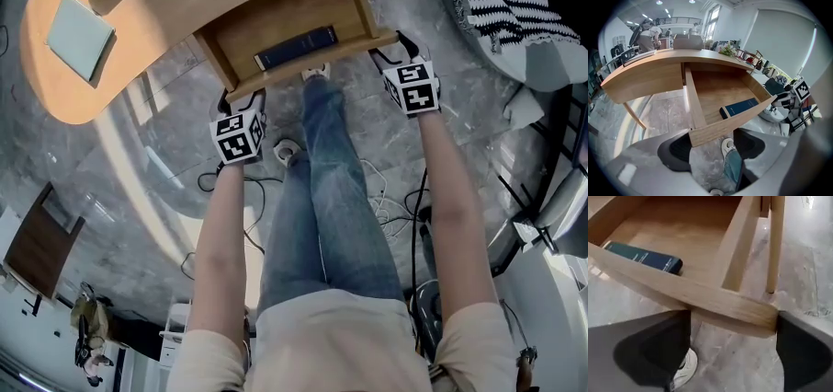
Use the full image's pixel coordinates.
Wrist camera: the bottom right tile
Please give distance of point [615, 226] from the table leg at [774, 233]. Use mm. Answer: 399 mm.
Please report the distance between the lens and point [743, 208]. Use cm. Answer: 13.0 cm.
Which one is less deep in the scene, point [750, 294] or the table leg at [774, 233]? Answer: The table leg at [774, 233].
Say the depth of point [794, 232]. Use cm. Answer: 57.5 cm.
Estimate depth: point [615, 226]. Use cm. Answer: 28.0 cm.
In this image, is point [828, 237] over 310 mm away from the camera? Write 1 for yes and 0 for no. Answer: 1
